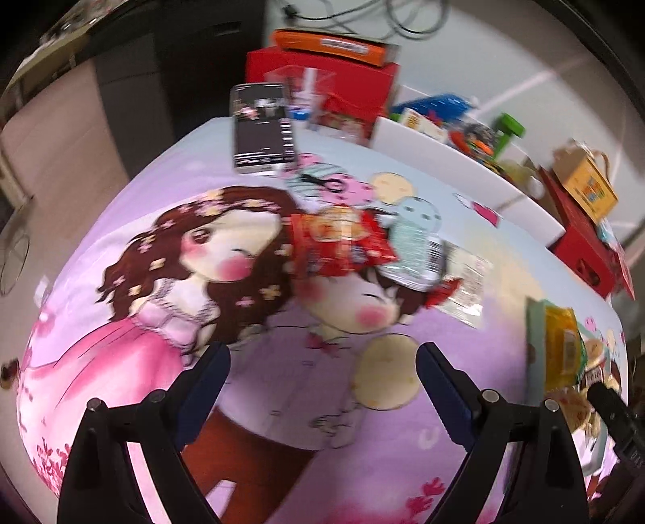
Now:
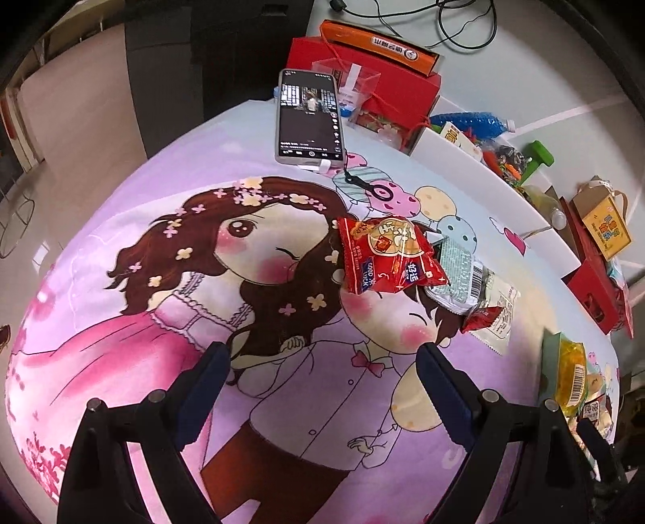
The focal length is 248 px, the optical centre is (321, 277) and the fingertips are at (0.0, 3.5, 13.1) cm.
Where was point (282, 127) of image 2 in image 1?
[239, 140]
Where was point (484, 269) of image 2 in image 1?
[446, 243]
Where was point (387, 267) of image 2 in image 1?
[331, 252]
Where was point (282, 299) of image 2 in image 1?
[241, 293]
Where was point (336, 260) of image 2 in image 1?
[290, 253]
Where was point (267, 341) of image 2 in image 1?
[229, 331]
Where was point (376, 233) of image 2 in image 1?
[317, 222]
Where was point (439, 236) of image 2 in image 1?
[393, 217]
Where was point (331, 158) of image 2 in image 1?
[284, 161]
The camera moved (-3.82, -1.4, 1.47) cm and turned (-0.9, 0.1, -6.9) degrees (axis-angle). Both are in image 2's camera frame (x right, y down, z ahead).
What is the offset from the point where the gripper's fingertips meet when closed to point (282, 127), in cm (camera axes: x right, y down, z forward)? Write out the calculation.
Same point in image 1: (239, 140)
Lens distortion: too large to triangulate
Depth: about 24.0 cm
Right of the camera: about -4.3 cm
Down from the camera: about -16.8 cm
Offset = (right, down, depth) - fingertips = (-4.3, -16.8, 24.0) - (0.0, 3.5, 13.1) = (-4.3, -20.3, 10.9) cm
If I closed now, would that point be between the fingertips? no
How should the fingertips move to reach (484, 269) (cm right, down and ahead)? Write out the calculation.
Same point in image 1: (446, 243)
Lens distortion: too large to triangulate
Depth: about 23.1 cm
Right of the camera: about 18.0 cm
Down from the camera: about -0.9 cm
Offset = (right, down, depth) - fingertips = (18.0, -0.9, 23.1) - (0.0, 3.5, 13.1) = (18.0, -4.4, 10.0) cm
If I closed now, would that point be between the fingertips? no
